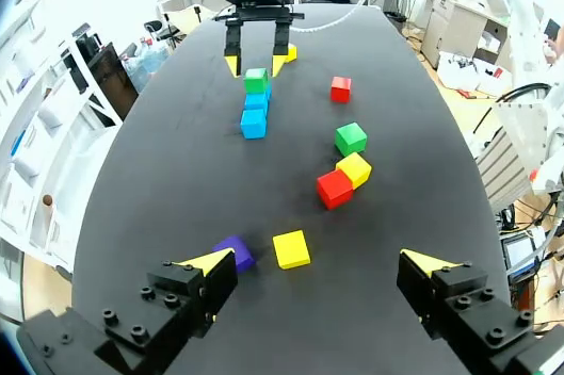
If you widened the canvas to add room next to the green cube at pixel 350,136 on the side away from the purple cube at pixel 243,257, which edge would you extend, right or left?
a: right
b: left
a
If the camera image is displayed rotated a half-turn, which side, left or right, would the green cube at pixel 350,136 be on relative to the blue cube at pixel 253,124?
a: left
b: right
a
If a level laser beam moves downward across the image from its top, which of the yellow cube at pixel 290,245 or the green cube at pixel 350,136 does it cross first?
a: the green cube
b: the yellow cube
a
